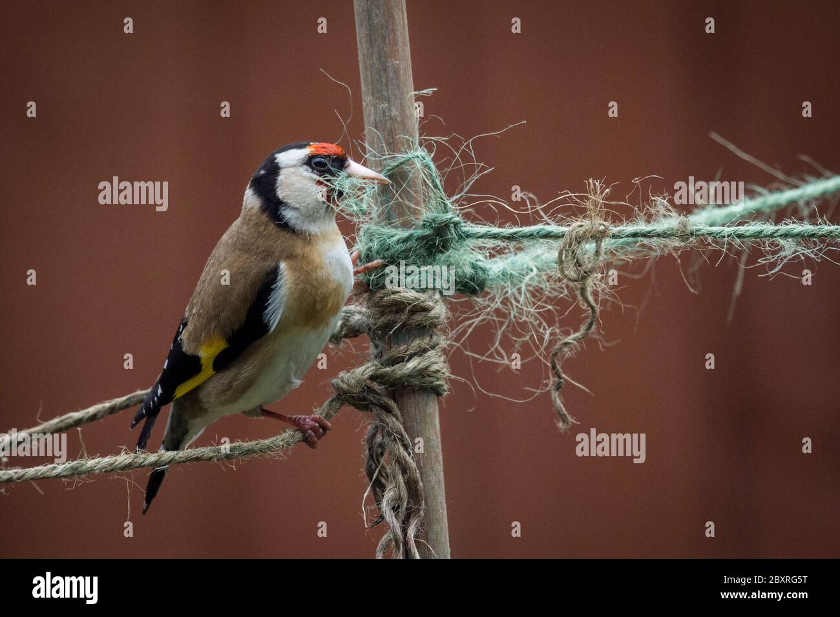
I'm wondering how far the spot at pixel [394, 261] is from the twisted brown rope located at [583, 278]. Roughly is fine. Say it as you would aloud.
five centimetres
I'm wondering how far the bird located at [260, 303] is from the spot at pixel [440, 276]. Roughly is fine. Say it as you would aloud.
six centimetres
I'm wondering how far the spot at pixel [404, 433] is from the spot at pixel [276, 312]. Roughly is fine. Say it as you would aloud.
six centimetres
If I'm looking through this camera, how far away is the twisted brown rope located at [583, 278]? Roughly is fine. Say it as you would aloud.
thirty-four centimetres
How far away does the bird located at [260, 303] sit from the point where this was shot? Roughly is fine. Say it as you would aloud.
thirty-eight centimetres
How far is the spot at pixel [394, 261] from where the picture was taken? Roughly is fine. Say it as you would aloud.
thirty-six centimetres
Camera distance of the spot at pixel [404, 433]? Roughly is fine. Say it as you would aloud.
thirty-five centimetres
